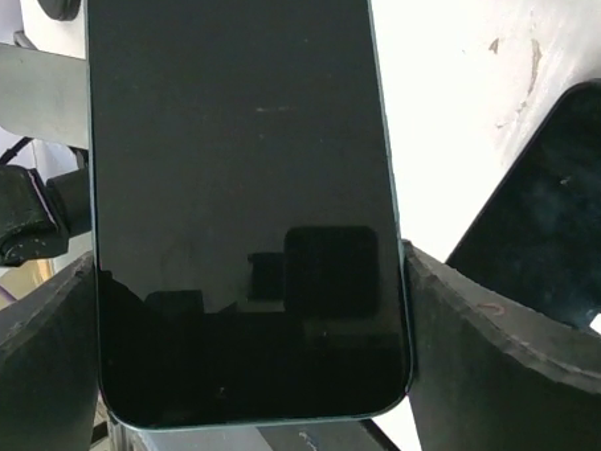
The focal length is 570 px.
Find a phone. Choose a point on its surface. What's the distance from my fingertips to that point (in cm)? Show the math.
Where the fingertips would meet: at (251, 252), depth ≈ 14.9 cm
Phone: at (249, 296), depth ≈ 12.2 cm
Forward = object depth - fingertip depth = 12.2 - 14.9 = -2.7 cm
Right of the fingertips ≈ 0.0 cm
Down from the fingertips ≈ 0.6 cm
Straight-line distance = √(forward² + right² + down²) = √((-2.7)² + 0.0² + 0.6²) = 2.8 cm
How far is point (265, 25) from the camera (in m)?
0.127
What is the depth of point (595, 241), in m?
0.190
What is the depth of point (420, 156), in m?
0.248
